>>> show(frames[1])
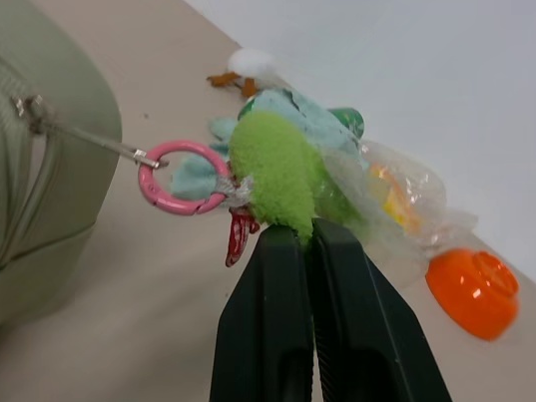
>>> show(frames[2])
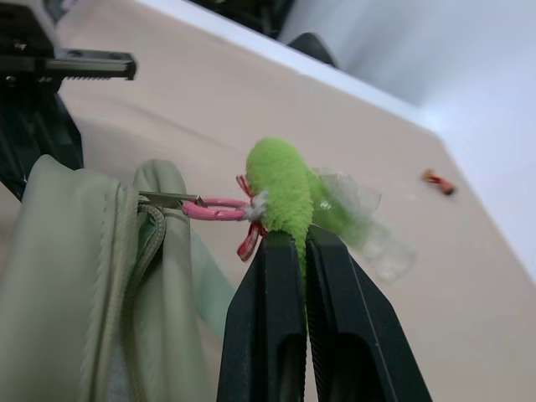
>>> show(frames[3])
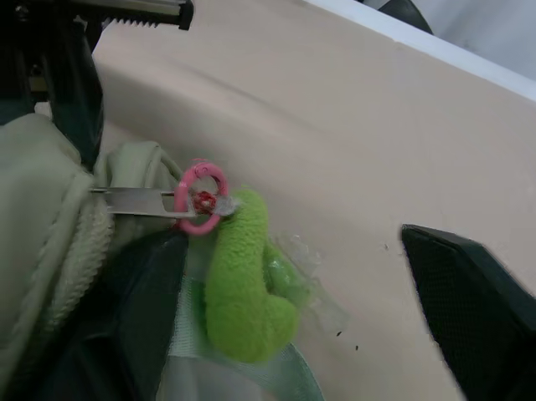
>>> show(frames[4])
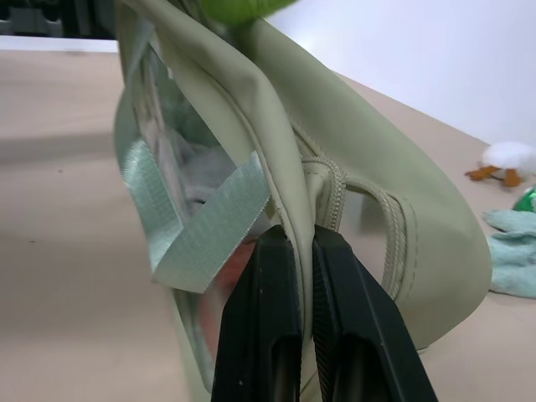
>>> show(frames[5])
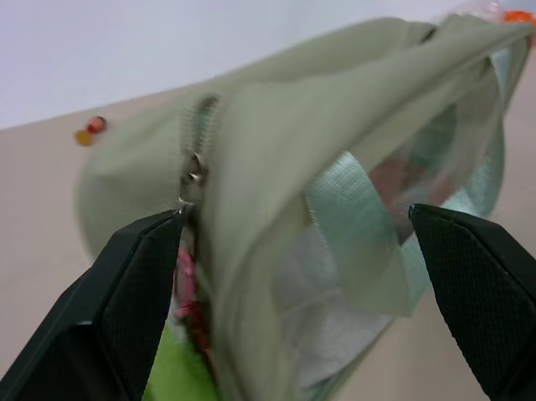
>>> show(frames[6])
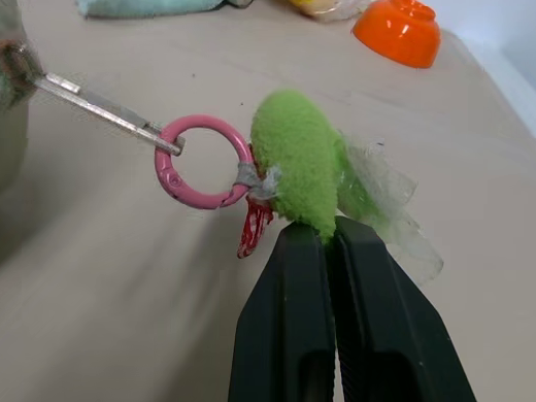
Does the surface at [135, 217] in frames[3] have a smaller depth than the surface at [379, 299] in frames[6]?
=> nope
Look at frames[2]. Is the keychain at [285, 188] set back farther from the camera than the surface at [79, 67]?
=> nope
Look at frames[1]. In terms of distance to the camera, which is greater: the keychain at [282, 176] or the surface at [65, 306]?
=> the surface at [65, 306]
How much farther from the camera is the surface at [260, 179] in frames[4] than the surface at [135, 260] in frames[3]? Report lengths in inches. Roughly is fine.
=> 1 inch
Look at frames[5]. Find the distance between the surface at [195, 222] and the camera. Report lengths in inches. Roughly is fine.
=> approx. 4 inches
